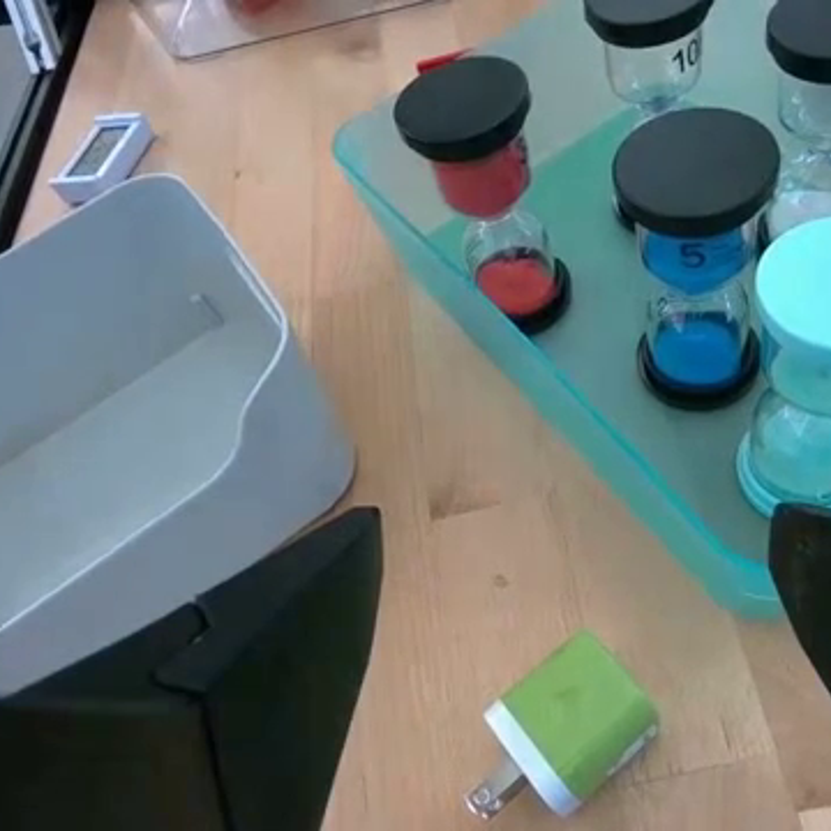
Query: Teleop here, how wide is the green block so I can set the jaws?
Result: 4.0 centimeters
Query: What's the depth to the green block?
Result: 20.2 centimeters
